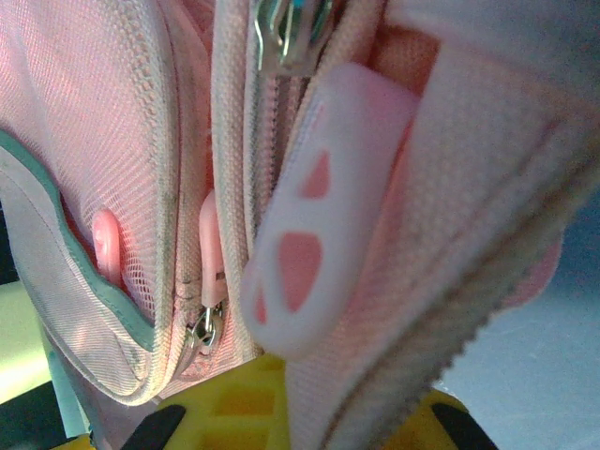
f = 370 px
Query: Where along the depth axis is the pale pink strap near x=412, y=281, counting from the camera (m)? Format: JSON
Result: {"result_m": 0.053}
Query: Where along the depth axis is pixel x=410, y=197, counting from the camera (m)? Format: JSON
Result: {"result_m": 0.054}
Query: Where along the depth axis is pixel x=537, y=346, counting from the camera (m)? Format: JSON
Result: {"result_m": 0.102}
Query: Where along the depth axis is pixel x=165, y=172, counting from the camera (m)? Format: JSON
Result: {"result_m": 0.096}
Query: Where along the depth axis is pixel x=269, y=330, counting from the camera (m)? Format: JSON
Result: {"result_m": 0.061}
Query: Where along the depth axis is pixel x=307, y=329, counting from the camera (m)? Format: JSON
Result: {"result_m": 0.059}
